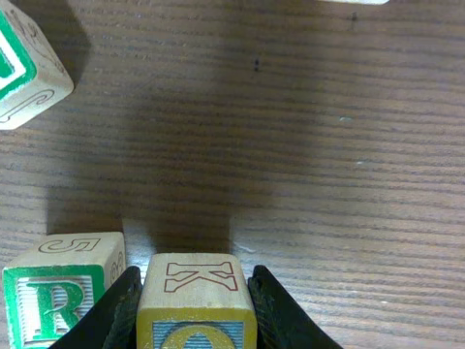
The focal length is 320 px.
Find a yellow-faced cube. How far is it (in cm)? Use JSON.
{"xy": [195, 305], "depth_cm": 7.3}
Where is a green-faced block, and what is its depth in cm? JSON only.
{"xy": [57, 279], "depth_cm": 9.0}
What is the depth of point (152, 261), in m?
0.098
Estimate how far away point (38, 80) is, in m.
0.087
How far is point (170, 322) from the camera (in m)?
0.073
